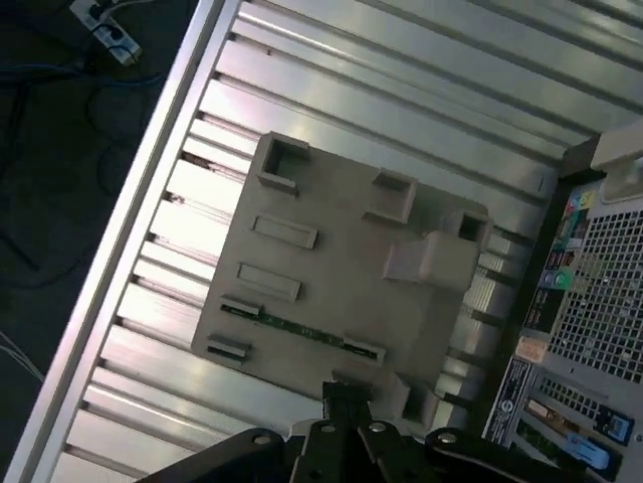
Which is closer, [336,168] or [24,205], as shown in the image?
[336,168]

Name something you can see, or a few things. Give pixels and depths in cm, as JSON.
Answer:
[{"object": "grey fixture plate", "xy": [332, 253], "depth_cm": 35.2}]

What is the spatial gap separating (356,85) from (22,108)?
1.23 metres

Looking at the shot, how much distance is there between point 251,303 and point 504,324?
222mm

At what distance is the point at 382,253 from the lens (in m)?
0.35

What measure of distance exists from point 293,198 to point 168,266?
0.13m

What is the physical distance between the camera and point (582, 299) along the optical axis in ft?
0.94

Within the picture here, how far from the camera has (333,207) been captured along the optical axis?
35.4cm

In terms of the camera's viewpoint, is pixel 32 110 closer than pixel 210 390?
No

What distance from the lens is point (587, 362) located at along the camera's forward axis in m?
0.26

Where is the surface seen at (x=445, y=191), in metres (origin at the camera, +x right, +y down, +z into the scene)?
(0.113, -0.050, 0.358)

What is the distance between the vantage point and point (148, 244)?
1.168 feet

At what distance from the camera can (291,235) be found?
34.5cm

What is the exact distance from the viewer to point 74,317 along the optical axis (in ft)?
1.15

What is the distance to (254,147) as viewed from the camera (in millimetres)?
362

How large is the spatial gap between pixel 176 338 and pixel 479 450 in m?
0.30

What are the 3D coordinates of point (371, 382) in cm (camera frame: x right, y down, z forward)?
(4.5, 11.9, 35.1)

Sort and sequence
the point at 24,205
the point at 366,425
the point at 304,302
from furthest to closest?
1. the point at 24,205
2. the point at 304,302
3. the point at 366,425
